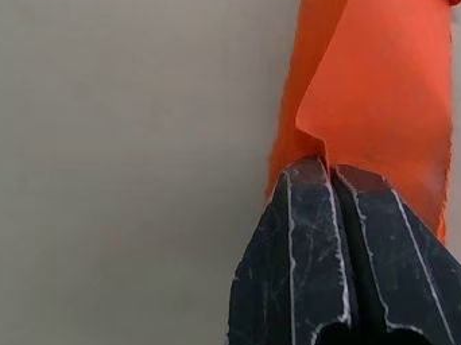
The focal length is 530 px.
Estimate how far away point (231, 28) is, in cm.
11.9
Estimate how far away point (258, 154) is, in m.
0.108
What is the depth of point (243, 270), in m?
0.068
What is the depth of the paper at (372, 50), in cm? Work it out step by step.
Real span: about 3.7 cm
Edge pixels: (295, 36), (450, 65)
Span in the image = sqrt((450 - 295)^2 + (65 - 36)^2) = 158 px
Distance = focal length * real span / span in the image = 530 * 3.7 / 158 = 12.4 cm
